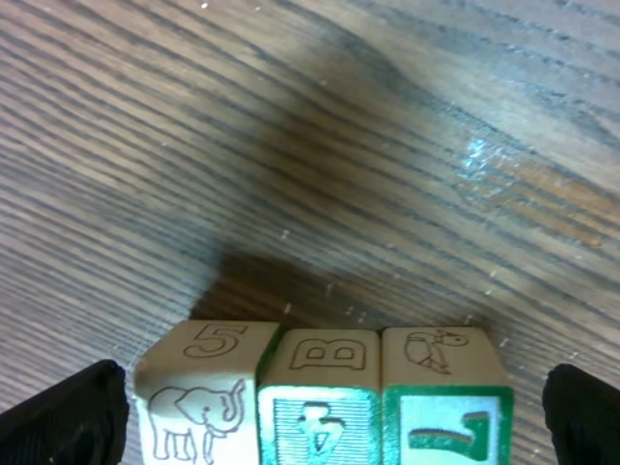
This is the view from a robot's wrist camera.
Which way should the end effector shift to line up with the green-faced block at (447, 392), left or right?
For the green-faced block at (447, 392), it's right.

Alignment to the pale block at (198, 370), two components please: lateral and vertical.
0.034 metres left and 0.002 metres up should do it.

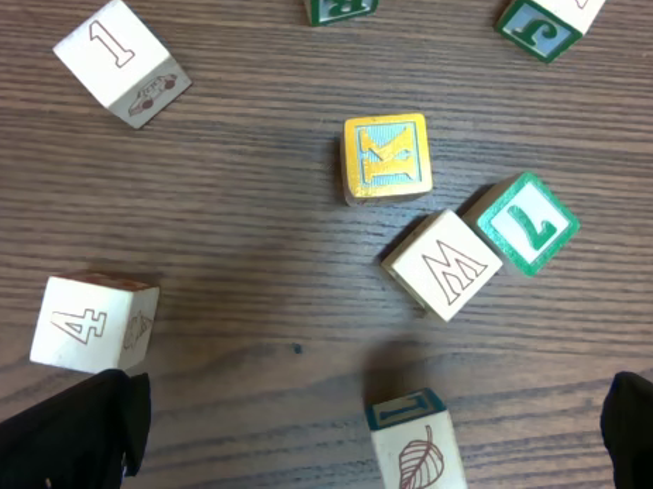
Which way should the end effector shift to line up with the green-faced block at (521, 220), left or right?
For the green-faced block at (521, 220), it's right.

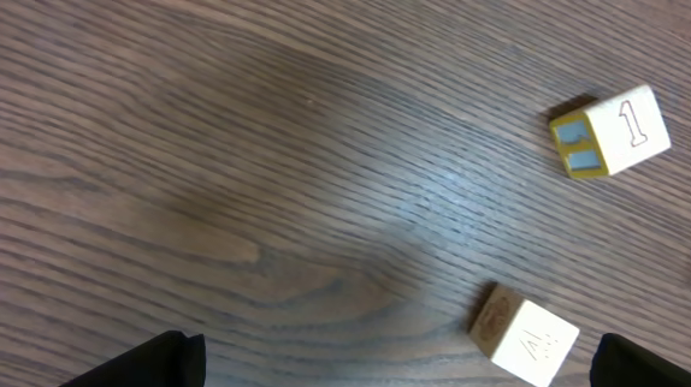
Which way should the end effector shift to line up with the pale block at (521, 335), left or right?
For the pale block at (521, 335), it's right.

